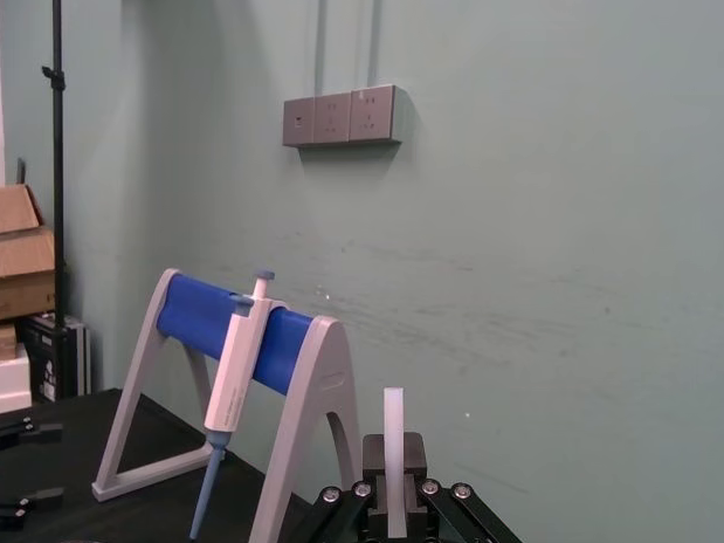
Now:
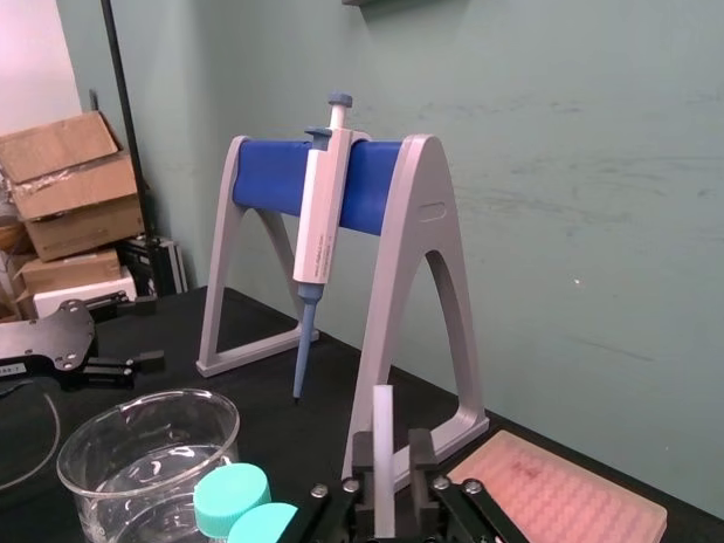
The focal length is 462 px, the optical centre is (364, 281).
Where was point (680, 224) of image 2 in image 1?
[547, 375]
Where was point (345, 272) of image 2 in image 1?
hidden
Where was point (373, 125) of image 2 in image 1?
[301, 249]
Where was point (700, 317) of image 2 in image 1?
[563, 458]
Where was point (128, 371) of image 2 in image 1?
[20, 512]
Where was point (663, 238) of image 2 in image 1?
[535, 385]
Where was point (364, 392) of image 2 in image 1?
[258, 542]
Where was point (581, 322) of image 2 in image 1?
[471, 452]
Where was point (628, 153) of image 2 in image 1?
[509, 312]
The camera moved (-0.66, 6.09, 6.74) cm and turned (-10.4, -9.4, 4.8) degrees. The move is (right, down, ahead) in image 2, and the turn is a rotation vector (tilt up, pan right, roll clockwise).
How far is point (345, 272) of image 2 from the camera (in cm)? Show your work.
In image 1: hidden, so can't triangulate
Depth ≈ 101.9 cm
